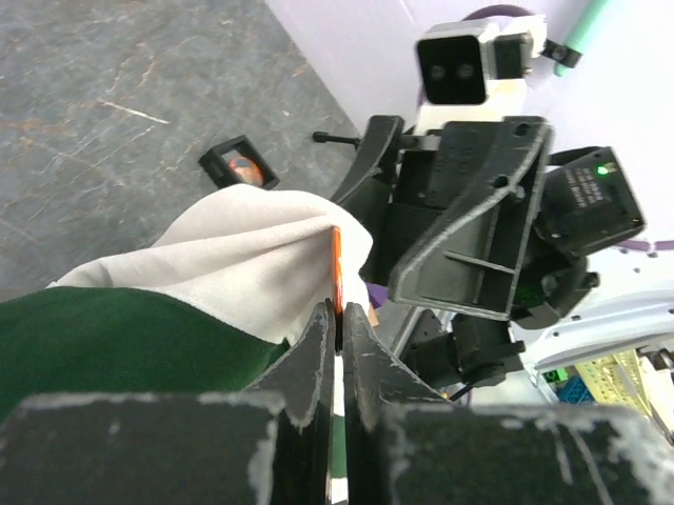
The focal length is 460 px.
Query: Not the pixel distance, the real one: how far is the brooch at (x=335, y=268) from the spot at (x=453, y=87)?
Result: 175 mm
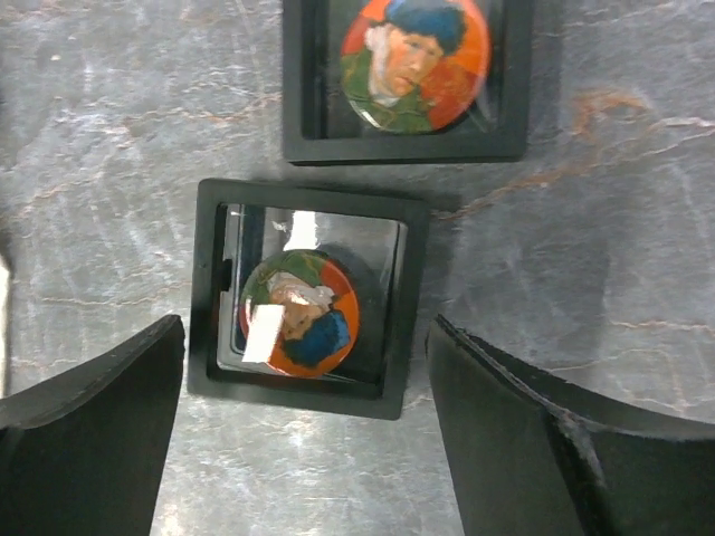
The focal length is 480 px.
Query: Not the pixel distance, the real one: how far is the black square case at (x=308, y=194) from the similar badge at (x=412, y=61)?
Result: 49 mm
